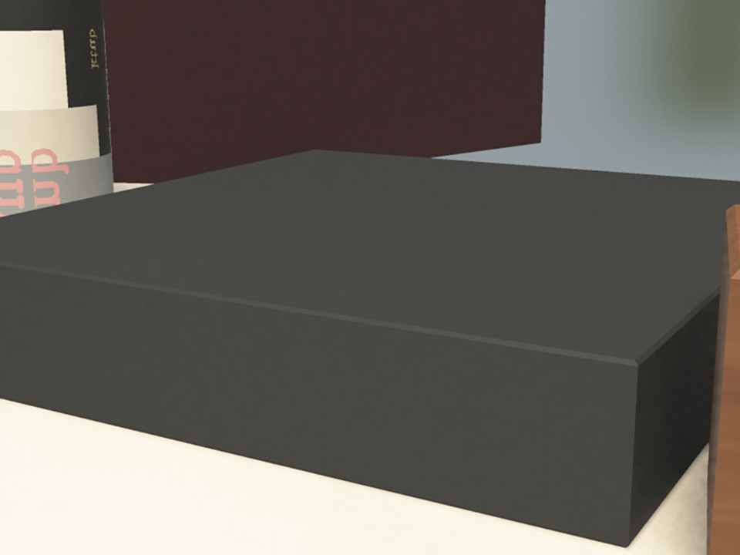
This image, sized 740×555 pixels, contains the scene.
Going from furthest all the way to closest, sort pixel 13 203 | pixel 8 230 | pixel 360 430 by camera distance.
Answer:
pixel 13 203 > pixel 8 230 > pixel 360 430

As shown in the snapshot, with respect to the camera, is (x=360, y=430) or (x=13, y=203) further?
(x=13, y=203)

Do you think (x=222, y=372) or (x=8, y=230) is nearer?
(x=222, y=372)

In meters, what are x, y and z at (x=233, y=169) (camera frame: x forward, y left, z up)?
(0.419, 0.050, 0.039)

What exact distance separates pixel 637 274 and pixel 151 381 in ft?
0.370

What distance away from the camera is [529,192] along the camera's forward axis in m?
0.369

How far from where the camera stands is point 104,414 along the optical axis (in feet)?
0.881

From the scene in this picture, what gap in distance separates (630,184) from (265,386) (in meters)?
0.186

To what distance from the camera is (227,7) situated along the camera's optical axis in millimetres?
4599

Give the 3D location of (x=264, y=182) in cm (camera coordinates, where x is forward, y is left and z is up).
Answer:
(39.1, 3.6, 3.3)

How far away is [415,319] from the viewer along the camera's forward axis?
0.226 metres

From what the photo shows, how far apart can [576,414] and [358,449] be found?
0.160 ft

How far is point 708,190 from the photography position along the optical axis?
14.59 inches

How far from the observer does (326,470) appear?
0.239 meters

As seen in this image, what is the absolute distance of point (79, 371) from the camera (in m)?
0.270

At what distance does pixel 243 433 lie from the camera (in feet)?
0.814

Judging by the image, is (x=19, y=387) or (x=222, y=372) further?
(x=19, y=387)

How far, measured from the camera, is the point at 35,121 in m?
0.435

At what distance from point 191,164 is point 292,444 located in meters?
4.457

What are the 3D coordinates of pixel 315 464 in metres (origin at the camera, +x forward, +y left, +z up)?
(0.240, 0.011, -0.039)

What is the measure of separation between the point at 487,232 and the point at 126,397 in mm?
106

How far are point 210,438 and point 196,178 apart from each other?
16.5 cm

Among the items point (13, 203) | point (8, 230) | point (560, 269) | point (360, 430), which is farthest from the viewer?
point (13, 203)
